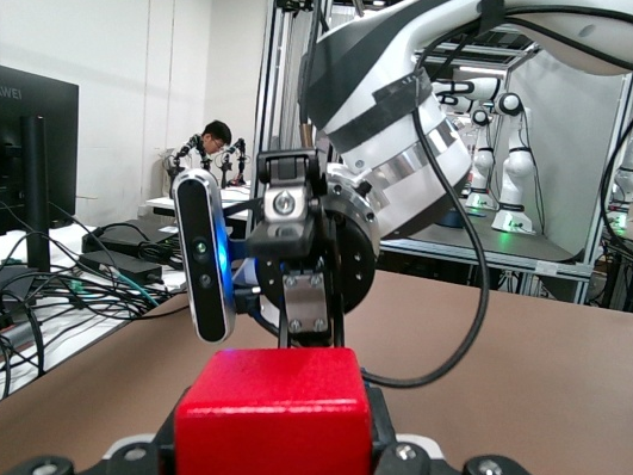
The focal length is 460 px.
* **deeper of the surface at (366,463) and the surface at (491,319):** the surface at (491,319)
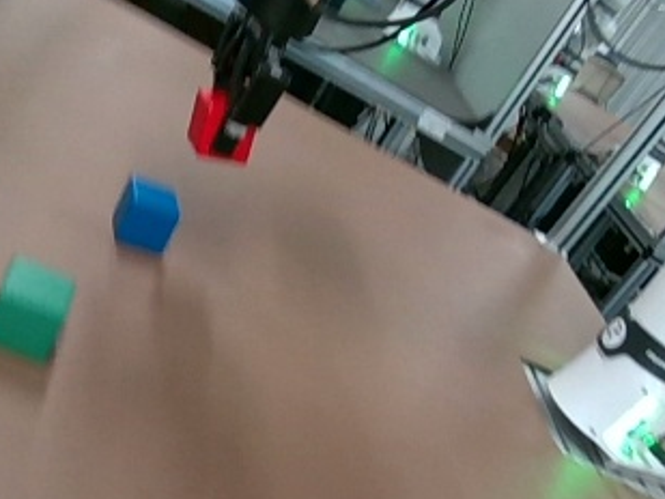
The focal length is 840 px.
* **deeper of the surface at (364,474) and the surface at (513,383):** the surface at (513,383)
